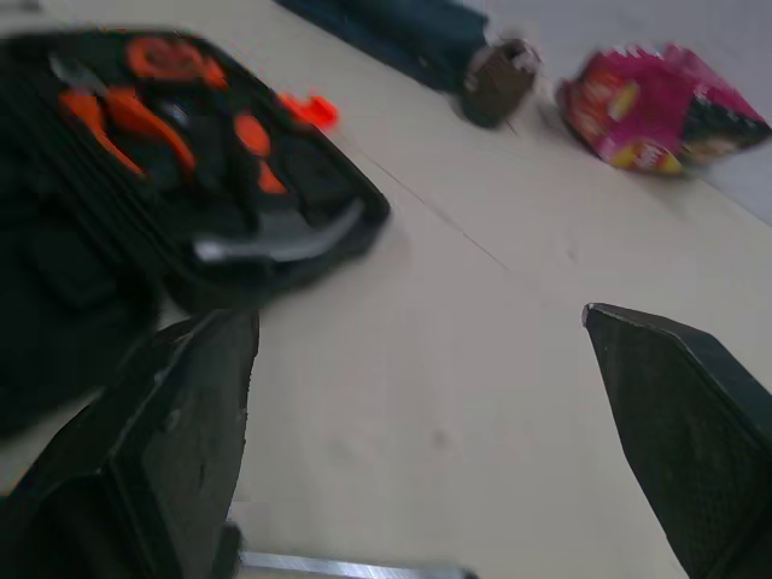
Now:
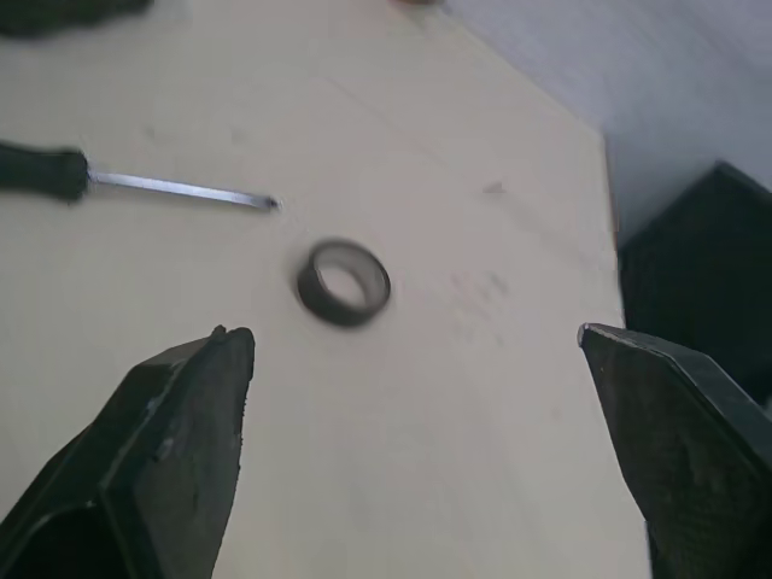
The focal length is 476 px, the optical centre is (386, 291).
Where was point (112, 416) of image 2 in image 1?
on the gripper
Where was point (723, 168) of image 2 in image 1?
out of view
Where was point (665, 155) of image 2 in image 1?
out of view
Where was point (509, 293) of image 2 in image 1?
out of view
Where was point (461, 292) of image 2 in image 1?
out of view
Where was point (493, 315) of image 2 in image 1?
out of view
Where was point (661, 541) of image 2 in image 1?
on the gripper
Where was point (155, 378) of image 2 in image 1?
on the gripper
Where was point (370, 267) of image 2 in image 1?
out of view
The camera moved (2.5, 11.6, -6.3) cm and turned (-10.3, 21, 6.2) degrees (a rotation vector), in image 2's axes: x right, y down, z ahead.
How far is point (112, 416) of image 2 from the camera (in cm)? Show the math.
In image 1: it moves with the camera, so can't triangulate
Estimated depth ≈ 6.1 cm
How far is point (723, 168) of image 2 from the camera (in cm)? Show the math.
In image 1: out of view, so can't triangulate
Estimated depth ≈ 78.9 cm
